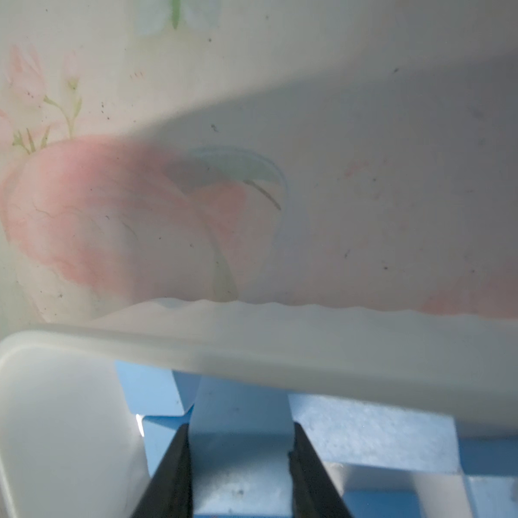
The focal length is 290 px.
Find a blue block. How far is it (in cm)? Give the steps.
Pixel: (239, 423)
Endpoints: (190, 446), (292, 447)
Span in pixels = √((292 − 190)² + (447 − 446)²) = 102 px
Physical span ≈ 2.7 cm
Distance from the camera = focal length × physical span / span in pixels = 290 × 2.7 / 102 = 7.7 cm
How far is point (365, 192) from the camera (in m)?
0.101
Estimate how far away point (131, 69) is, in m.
0.128
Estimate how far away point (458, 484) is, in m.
0.108
